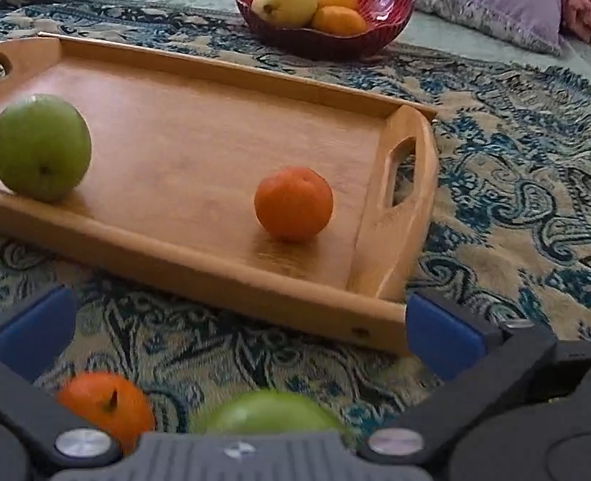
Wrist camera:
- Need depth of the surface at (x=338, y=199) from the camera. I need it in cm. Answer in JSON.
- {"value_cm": 32.3}
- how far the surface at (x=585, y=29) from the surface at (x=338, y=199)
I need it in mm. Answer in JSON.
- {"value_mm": 910}
